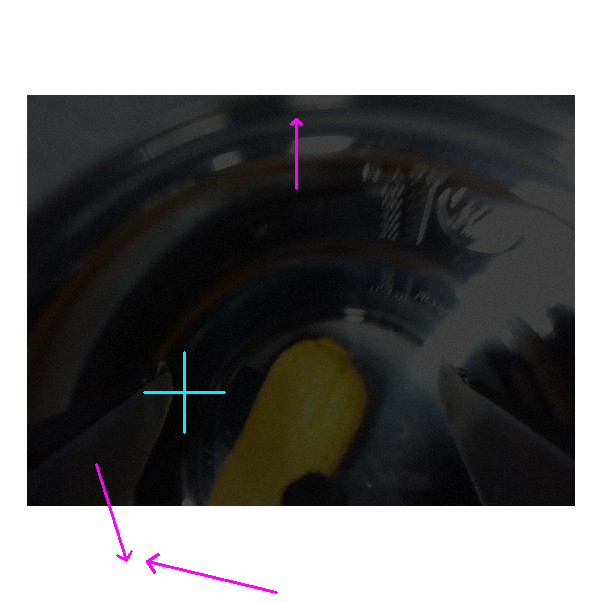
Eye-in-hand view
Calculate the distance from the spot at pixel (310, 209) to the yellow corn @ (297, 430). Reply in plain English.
Straight-line distance, the spot at pixel (310, 209) to the yellow corn @ (297, 430): 85 mm.
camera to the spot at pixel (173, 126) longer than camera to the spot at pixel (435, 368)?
No
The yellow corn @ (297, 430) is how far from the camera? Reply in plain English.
Relative to the camera, the yellow corn @ (297, 430) sits at a depth of 140 mm.
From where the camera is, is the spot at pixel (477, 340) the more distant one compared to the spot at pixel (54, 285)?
Yes
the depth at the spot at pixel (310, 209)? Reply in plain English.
The estimated depth of the spot at pixel (310, 209) from the camera is 154 mm.
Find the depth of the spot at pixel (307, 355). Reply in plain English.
The z-distance from the camera to the spot at pixel (307, 355) is 148 mm.
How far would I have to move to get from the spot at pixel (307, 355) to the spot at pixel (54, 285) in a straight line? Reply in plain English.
The segment joining the spot at pixel (307, 355) and the spot at pixel (54, 285) has a length of 90 mm.
